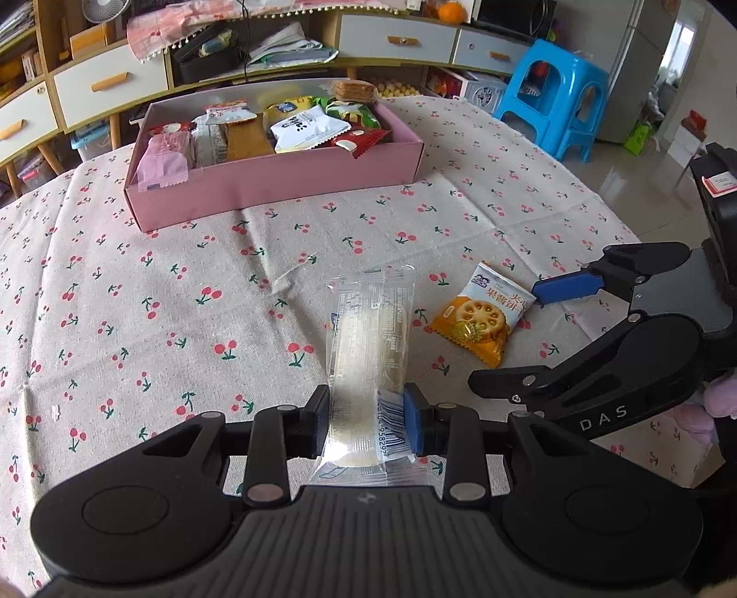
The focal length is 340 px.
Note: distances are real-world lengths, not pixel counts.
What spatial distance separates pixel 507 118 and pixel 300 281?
1436 millimetres

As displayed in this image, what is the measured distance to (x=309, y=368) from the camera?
183mm

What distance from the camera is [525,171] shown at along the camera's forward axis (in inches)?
13.99

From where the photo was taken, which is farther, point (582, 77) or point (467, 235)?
point (582, 77)

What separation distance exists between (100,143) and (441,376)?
1.232 meters

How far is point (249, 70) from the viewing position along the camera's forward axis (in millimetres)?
813

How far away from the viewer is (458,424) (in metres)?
0.091

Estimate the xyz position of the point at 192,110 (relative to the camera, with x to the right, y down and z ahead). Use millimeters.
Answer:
(-202, -238, 313)

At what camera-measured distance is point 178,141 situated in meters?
0.220

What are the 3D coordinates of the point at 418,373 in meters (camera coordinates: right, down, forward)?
(0.030, 0.035, 0.195)

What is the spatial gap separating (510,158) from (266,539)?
17.32 inches

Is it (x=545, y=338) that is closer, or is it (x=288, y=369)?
(x=288, y=369)

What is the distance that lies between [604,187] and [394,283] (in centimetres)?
146.4

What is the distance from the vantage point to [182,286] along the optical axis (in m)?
0.207

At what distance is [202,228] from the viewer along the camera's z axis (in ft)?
0.772

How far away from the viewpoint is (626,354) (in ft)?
0.378

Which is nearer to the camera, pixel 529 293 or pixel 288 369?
pixel 288 369

